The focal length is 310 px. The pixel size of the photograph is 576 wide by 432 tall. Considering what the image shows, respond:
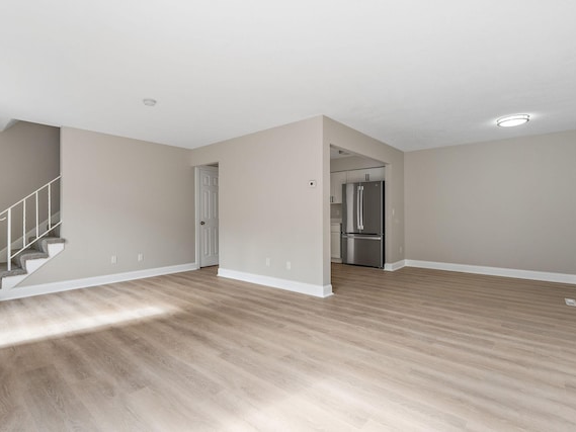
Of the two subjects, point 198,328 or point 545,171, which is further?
point 545,171

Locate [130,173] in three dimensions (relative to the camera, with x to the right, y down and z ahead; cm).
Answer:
(-284, -77, 545)

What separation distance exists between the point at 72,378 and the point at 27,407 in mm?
327

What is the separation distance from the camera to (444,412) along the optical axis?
1.83 meters

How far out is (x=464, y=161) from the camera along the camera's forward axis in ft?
20.6

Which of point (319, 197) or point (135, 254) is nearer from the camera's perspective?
point (319, 197)

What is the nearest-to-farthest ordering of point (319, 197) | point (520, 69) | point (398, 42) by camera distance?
1. point (398, 42)
2. point (520, 69)
3. point (319, 197)

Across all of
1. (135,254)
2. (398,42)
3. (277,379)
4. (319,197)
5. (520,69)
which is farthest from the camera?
(135,254)

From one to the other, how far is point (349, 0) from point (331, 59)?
0.77 meters

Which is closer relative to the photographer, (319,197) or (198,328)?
(198,328)

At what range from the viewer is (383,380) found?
217 centimetres

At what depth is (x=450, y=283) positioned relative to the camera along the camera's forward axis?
17.3 ft

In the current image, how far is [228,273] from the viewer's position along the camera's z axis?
222 inches

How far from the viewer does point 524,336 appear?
9.87ft

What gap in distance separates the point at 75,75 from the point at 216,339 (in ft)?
9.62

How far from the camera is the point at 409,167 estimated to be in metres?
6.99

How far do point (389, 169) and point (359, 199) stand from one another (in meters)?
0.87

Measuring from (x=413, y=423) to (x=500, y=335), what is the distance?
1856 millimetres

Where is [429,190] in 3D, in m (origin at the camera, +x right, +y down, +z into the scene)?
(3.00, -0.54, 6.73)

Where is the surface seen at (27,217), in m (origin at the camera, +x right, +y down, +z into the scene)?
(-4.65, 0.02, 5.33)

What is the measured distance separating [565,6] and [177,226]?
5.97m

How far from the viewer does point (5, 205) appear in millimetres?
5177

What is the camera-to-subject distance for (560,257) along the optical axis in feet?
17.8
